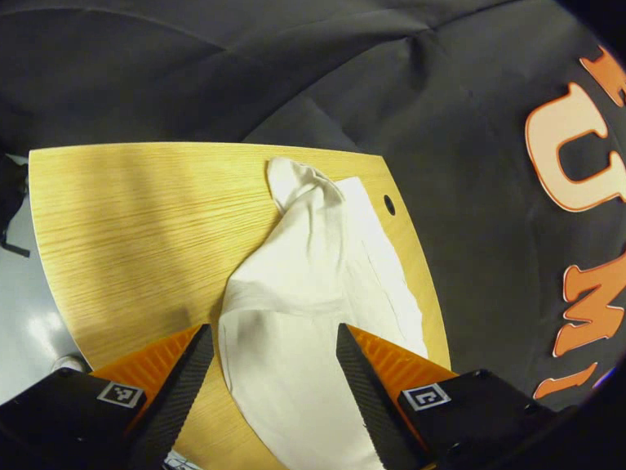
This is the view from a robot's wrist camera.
Question: Depth to the spot at pixel 143,171, please.
Answer: 7 inches

Question: Which is closer to where the photo was taken from, the spot at pixel 206,411 or the spot at pixel 456,321?
Answer: The spot at pixel 206,411

Question: what is distance of the spot at pixel 241,389 to the camera
Answer: 7 inches

